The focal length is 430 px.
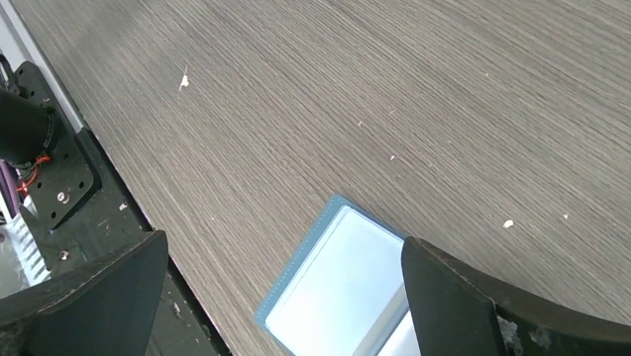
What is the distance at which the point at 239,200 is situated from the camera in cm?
32.0

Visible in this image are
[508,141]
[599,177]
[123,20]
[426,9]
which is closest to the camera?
[599,177]

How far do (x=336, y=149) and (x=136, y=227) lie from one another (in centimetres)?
18.0

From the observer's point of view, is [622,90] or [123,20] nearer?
[622,90]

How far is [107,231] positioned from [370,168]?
232 mm

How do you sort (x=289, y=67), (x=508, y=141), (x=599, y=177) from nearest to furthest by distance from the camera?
1. (x=599, y=177)
2. (x=508, y=141)
3. (x=289, y=67)

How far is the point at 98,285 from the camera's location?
0.313ft

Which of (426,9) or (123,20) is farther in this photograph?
(123,20)

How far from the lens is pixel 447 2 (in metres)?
0.304

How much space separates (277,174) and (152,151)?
0.413 feet

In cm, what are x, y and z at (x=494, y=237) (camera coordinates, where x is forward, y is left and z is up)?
(25.4, -10.4, -3.5)

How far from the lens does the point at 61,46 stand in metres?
0.448

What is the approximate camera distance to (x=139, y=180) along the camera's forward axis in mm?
361

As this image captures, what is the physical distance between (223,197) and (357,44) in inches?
5.95

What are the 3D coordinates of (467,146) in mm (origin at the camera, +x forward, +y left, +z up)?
(273, -94, 19)

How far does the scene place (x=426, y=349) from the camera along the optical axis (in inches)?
4.89

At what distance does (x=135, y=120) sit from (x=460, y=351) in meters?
0.356

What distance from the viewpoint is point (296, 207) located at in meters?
0.302

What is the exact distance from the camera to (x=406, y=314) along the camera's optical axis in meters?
0.247

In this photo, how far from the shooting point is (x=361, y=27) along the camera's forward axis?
0.323 m

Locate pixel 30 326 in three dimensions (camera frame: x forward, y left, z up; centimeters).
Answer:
(6.9, 4.9, -2.6)

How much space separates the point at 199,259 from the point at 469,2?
0.863ft
